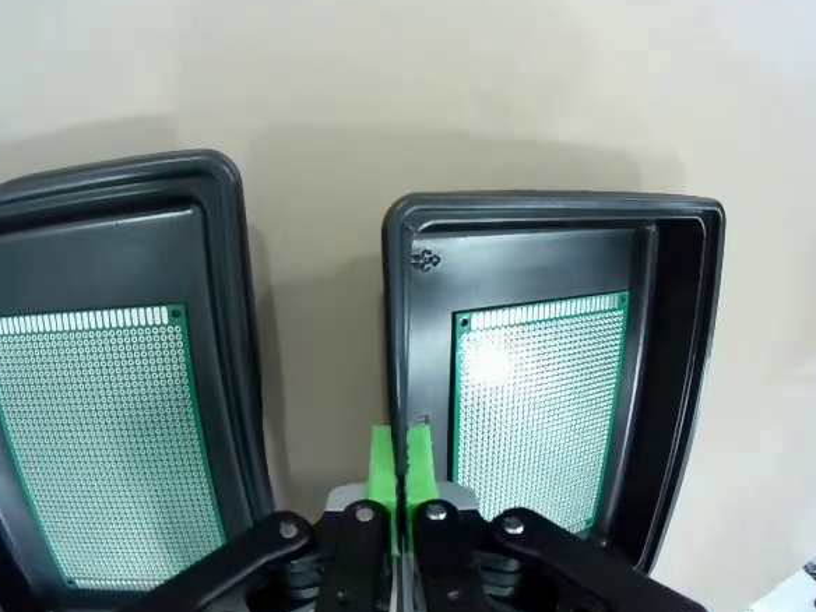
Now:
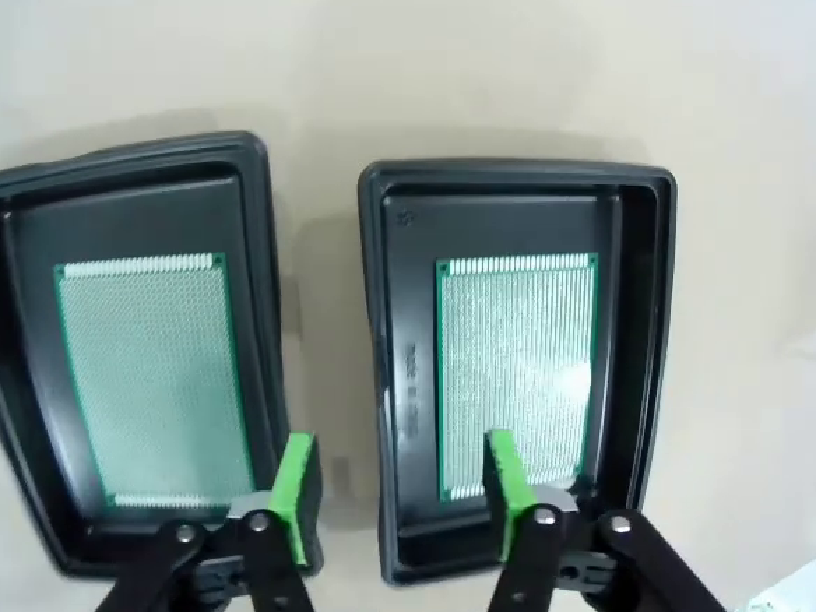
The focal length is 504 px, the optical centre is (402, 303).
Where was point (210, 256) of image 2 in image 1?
[165, 309]
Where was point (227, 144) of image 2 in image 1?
[188, 169]
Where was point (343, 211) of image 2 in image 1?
[337, 250]
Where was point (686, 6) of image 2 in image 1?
[722, 12]
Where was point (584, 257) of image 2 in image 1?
[615, 298]
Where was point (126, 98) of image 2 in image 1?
[60, 102]
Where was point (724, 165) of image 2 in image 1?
[753, 190]
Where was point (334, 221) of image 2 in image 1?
[327, 263]
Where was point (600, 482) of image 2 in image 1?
[612, 531]
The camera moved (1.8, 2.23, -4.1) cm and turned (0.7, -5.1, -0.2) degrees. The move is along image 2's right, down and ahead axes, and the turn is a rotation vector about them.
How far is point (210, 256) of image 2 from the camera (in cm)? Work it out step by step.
Same point in image 1: (165, 309)
Lens distortion: too large to triangulate
Depth ~ 19.4 cm
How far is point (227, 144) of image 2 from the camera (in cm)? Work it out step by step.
Same point in image 1: (188, 169)
Lens distortion: too large to triangulate
Depth ~ 15.9 cm
